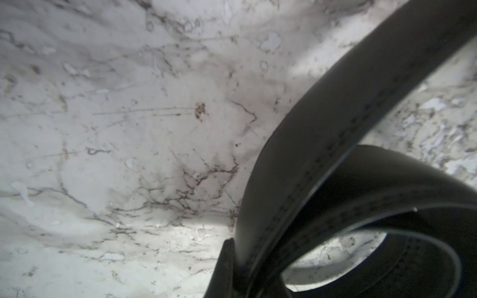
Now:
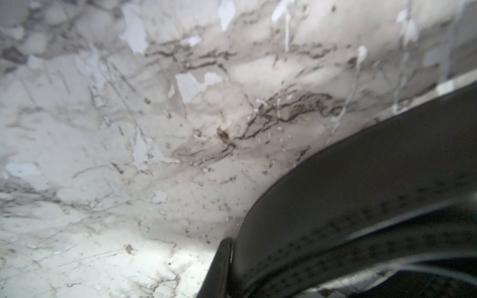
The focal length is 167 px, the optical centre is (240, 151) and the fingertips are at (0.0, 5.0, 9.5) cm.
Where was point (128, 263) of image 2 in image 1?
[188, 133]
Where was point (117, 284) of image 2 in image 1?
[157, 164]
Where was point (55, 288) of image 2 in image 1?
[68, 152]
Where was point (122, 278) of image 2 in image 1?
[169, 155]
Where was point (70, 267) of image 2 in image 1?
[109, 121]
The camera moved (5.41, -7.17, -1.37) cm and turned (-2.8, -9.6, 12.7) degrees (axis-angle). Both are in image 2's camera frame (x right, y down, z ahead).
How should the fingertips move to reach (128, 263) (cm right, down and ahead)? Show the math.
Same point in image 1: (188, 133)
Lens distortion: small
Corrected for the turn = (188, 133) rotated by (2.8, 9.6, -12.7) degrees = (214, 134)
Parallax in y = 134 - 263 = -129 px
Pixels from centre = 134 - 151 = -17 px
Depth = (focal length * move down - pixels from centre * move ahead) / parallax = (167 * (-7.17) - (-17) * (-1.37)) / (-129) = (-1197.39 - 23.29) / (-129) = -1220.68 / (-129) = 9.5 cm
Right of the camera ≈ -6.4 cm
Down from the camera ≈ 5.9 cm
From the fingertips = (right, down, depth) - fingertips = (-6.4, 5.9, 9.5) - (0.0, 5.0, 9.5) = (-6.4, 0.9, 0.0) cm
Would the fingertips close on that exact spot? no
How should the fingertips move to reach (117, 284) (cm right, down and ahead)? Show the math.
Same point in image 1: (157, 164)
Lens distortion: small
Corrected for the turn = (157, 164) rotated by (2.8, 9.6, -12.7) degrees = (193, 169)
Parallax in y = 169 - 284 = -115 px
Pixels from centre = 169 - 151 = 18 px
Depth = (focal length * move down - pixels from centre * move ahead) / parallax = (167 * (-7.17) - 18 * (-1.37)) / (-115) = (-1197.39 - (-24.66)) / (-115) = -1172.73 / (-115) = 10.2 cm
Right of the camera ≈ -7.6 cm
Down from the camera ≈ 7.6 cm
From the fingertips = (right, down, depth) - fingertips = (-7.6, 7.6, 10.2) - (0.0, 5.0, 9.5) = (-7.6, 2.6, 0.7) cm
Would the fingertips close on that exact spot? no
